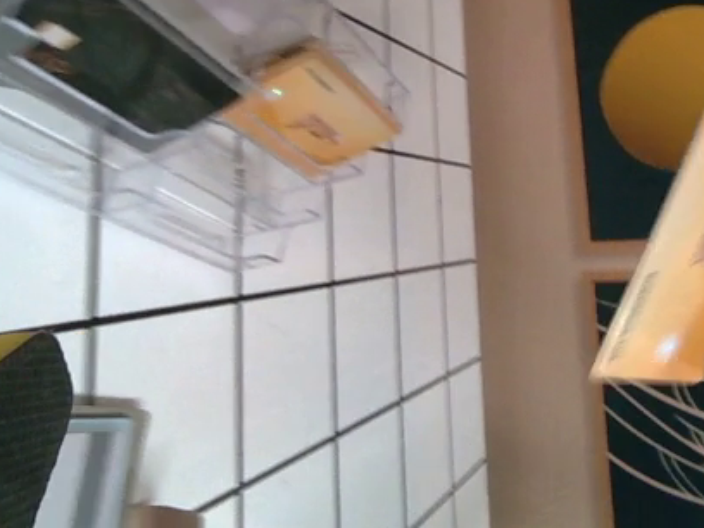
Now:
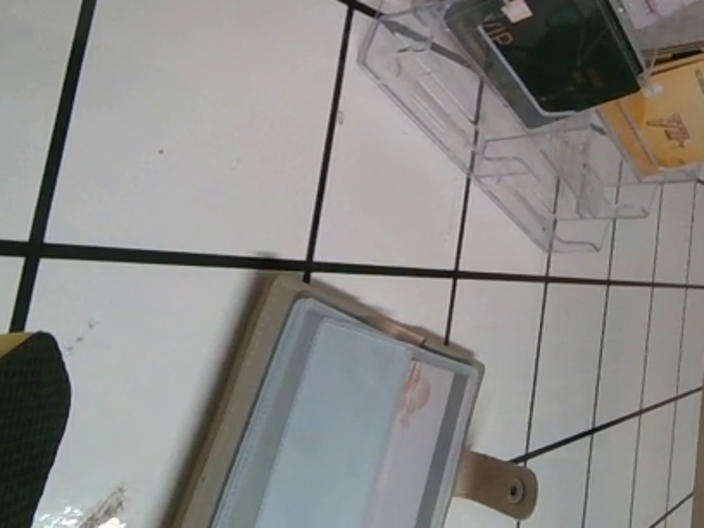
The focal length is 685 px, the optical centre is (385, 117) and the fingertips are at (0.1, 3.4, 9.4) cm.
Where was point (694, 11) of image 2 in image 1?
[289, 8]
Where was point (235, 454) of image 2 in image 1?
out of view
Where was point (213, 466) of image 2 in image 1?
out of view
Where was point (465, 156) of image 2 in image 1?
[82, 194]
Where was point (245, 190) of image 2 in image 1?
out of view
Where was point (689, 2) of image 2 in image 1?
[280, 0]
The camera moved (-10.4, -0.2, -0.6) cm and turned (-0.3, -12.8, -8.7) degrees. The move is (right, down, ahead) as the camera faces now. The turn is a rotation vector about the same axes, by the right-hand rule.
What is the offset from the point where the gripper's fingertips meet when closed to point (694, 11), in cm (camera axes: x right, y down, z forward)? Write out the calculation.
In image 1: (289, 8)
Lens distortion: small
Without the rotation = (289, 8) rotated by (0.3, 12.8, 8.7) degrees = (460, 3)
Parallax in x = 460 - 694 = -234 px
Pixels from centre = 460 - 385 = 75 px
Depth = (focal length * move right - pixels from centre * move ahead) / parallax = (685 * (-10.4) - 75 * (-0.6)) / (-234) = (-7124 - (-45)) / (-234) = -7079 / (-234) = 30.3 cm
Right of the camera: about 13.8 cm
Down from the camera: about -4.8 cm
Offset = (right, down, depth) - fingertips = (13.8, -4.8, 30.3) - (0.1, 3.4, 9.4) = (13.7, -8.2, 20.9) cm
Is that point where the fingertips would close? no
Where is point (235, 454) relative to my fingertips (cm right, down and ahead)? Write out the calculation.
In image 1: out of view, so can't triangulate
Depth by eye: about 21.4 cm
Right of the camera = (x - centre x) * depth / focal length = (235 - 385) * 21.4 / 685 = -4.7 cm
Down from the camera = (y - centre y) * depth / focal length = (454 - 117) * 21.4 / 685 = 10.5 cm
Offset = (right, down, depth) - fingertips = (-4.7, 10.5, 21.4) - (0.1, 3.4, 9.4) = (-4.8, 7.1, 12.0) cm
Is that point where the fingertips would close? no
